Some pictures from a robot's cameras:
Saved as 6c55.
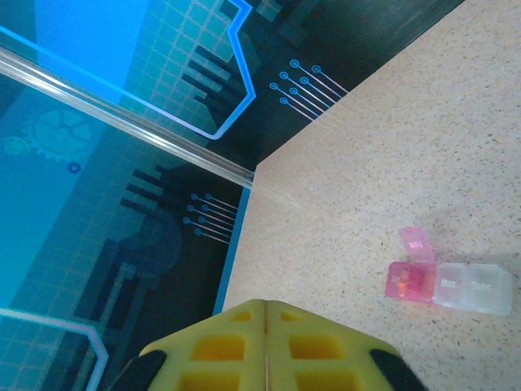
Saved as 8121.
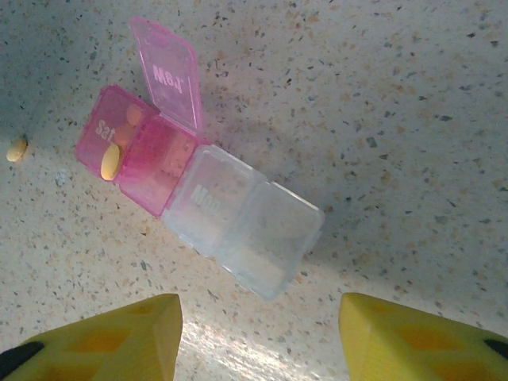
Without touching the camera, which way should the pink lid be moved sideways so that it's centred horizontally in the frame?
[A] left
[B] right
[B] right
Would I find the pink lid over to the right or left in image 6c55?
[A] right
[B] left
[A] right
